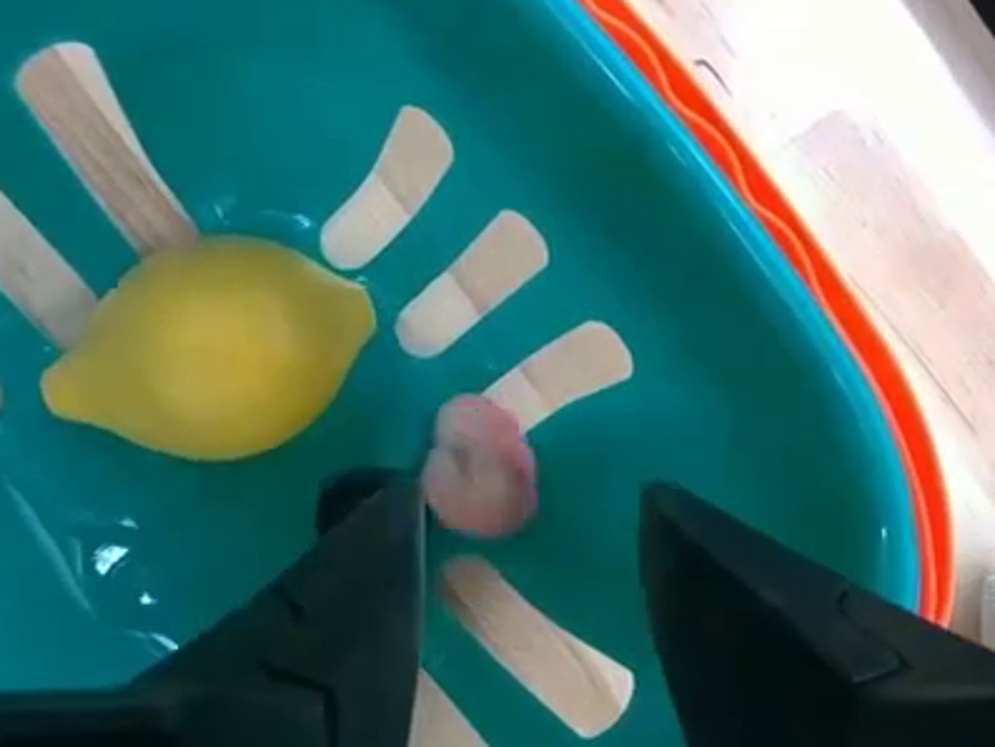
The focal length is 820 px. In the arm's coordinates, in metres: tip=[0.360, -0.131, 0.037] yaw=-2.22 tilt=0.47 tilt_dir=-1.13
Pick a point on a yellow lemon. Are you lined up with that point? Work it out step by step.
Yellow lemon: pixel (211, 347)
Going straight down, the gripper lands at: (450, 479)
Gap right in the picture ≈ -0.048 m
Gap up in the picture ≈ 0.025 m
Picture right, in the arm's axes = (cos(yaw), sin(yaw)) = (cos(-2.22), sin(-2.22)) = (-0.605, -0.797)
Picture up, in the arm's axes = (-sin(yaw), cos(yaw)) = (0.797, -0.605)
Move = gap right × picture right + gap up × picture up = -0.048 × (-0.605, -0.797) + 0.025 × (0.797, -0.605) = (0.049, 0.023) m
New position = tip + move = (0.360, -0.131) + (0.049, 0.023) = (0.409, -0.108) m
Length of the move = √(0.049² + 0.023²) = 0.054 m
Lined up (within 0.02 m)? 0.054 ≥ 0.02, so no
